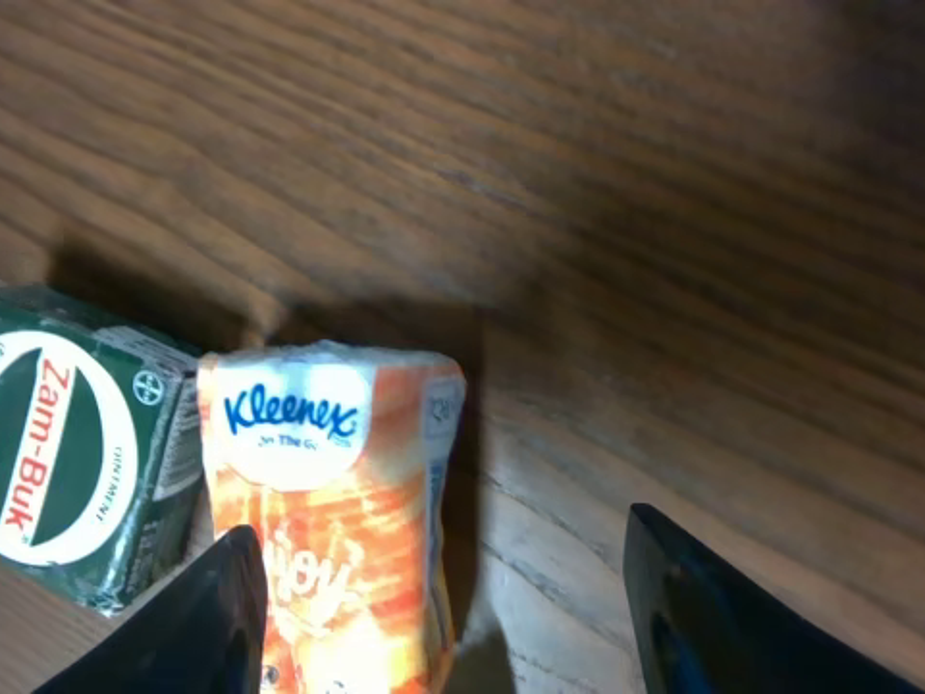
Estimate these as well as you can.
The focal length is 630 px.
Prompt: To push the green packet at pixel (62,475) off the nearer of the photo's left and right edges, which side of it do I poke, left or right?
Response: Right

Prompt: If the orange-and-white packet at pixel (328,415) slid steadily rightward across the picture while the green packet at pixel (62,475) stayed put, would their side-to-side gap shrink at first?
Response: No

